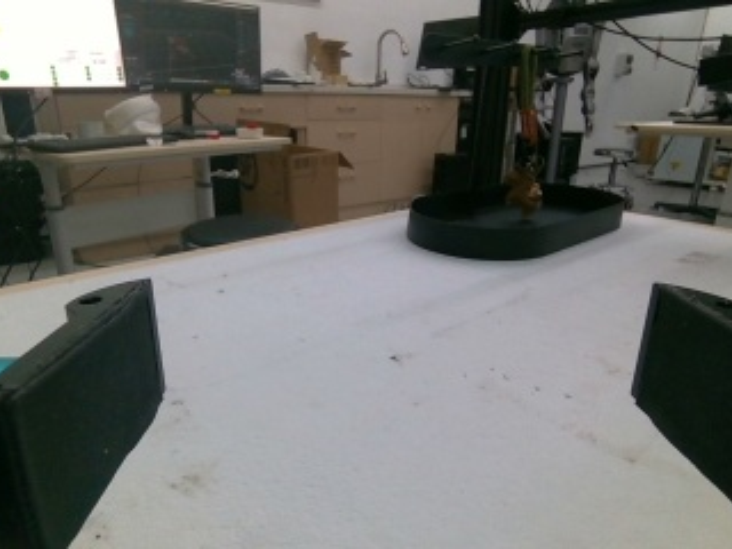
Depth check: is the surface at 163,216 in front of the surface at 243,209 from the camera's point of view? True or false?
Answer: true
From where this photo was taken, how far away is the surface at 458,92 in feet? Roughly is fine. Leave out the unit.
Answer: 12
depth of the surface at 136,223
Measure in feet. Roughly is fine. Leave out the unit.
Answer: 6
